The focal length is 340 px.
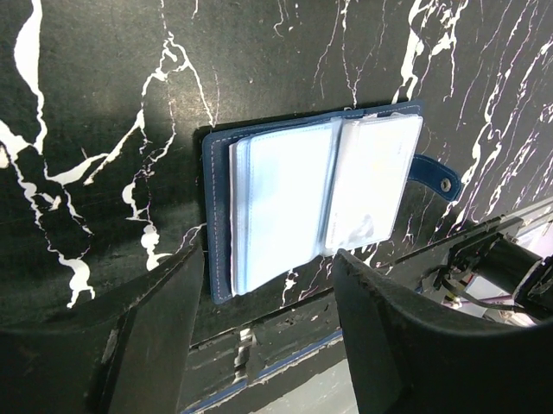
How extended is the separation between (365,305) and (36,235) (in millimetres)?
125

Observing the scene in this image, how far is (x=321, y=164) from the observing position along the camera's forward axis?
7.43 inches

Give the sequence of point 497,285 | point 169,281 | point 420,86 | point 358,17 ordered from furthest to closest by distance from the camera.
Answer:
point 497,285
point 420,86
point 358,17
point 169,281

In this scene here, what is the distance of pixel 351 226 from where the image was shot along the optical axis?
228 mm

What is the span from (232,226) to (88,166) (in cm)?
7.1

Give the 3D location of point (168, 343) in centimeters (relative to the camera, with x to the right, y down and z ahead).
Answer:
(-3.1, 4.1, 10.2)

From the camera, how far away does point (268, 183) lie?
0.563 feet

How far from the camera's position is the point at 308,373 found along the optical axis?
0.340m

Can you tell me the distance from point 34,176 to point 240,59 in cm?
9.2

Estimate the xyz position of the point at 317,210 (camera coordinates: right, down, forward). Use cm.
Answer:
(2.8, 0.0, 20.5)

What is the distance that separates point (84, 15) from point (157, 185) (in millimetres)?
68

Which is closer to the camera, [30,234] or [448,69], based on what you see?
[30,234]

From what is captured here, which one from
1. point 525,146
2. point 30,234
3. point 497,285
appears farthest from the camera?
point 497,285

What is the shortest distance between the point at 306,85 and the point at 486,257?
0.412 meters

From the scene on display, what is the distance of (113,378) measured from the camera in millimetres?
67

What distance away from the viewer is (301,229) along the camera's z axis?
204 mm

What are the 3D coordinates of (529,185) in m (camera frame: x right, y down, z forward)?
(0.365, -0.033, 0.471)

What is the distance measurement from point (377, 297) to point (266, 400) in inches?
10.93

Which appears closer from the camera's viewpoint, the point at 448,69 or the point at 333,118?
the point at 333,118

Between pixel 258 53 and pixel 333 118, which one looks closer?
pixel 258 53

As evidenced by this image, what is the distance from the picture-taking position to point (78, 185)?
131mm

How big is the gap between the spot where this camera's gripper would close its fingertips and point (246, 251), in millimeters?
36

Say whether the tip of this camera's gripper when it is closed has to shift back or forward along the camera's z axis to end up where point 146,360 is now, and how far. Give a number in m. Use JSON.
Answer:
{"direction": "back", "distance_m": 0.065}

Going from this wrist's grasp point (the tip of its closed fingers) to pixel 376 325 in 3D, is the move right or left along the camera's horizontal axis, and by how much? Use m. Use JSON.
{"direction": "right", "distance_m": 0.029}

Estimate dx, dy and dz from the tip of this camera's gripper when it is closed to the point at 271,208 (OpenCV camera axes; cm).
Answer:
(0.3, -2.0, 3.1)

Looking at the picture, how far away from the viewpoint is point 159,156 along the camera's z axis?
14.5 centimetres

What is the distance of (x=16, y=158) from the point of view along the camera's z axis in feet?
0.379
